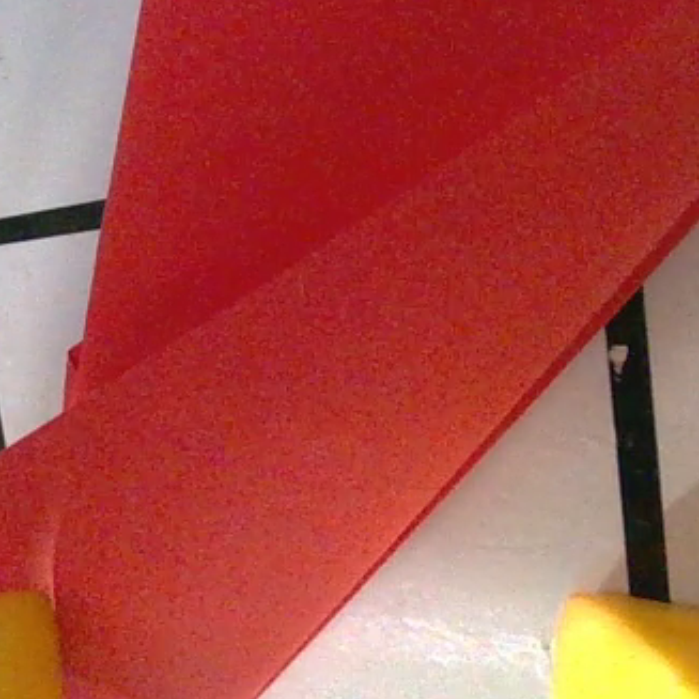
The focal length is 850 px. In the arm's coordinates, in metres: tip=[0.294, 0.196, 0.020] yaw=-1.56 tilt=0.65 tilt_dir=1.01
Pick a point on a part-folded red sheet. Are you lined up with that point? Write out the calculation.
Part-folded red sheet: pixel (409, 165)
Spot straight below the gripper: (318, 624)
Gap right in the image ~ 0.011 m
Gap up in the image ~ 0.051 m
Image right, in the arm's axes = (cos(yaw), sin(yaw)) = (cos(-1.56), sin(-1.56)) = (0.011, -1.000)
Image up, in the arm's axes = (-sin(yaw), cos(yaw)) = (1.000, 0.011)
Move = gap right * image right + gap up * image up = 0.011 * (0.011, -1.000) + 0.051 * (1.000, 0.011) = (0.051, -0.010) m
New position = tip + move = (0.294, 0.196) + (0.051, -0.010) = (0.345, 0.186) m
Distance to move = sqrt(0.051**2 + (-0.010)**2) = 0.052 m
Lined up (within 0.02 m)? 0.052 >= 0.02, so no
